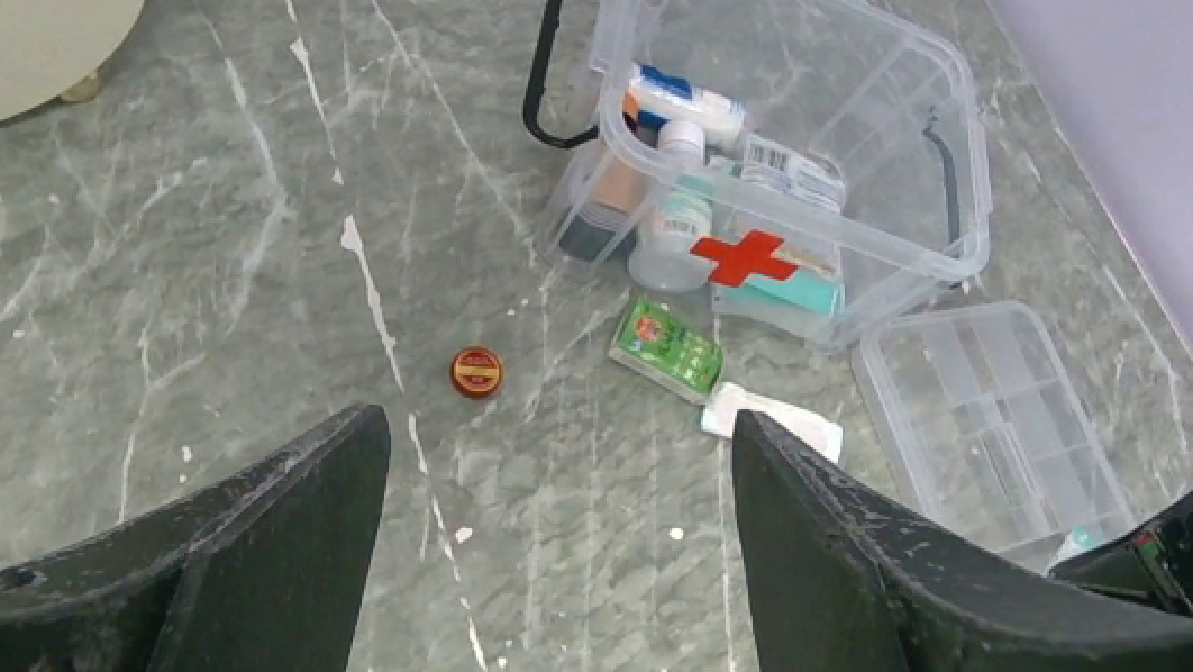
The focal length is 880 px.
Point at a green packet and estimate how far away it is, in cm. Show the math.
Pixel: (657, 347)
Edges: (620, 323), (717, 375)
Size in pixels = √((717 - 620)² + (375 - 323)²) = 110 px
Actual size ≈ 6.0 cm
Depth = focal length · actual size / size in pixels = 880 · 6.0 / 110 = 48.0 cm
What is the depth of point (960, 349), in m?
0.586
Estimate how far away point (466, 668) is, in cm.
39.3
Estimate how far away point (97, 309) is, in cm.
39.8
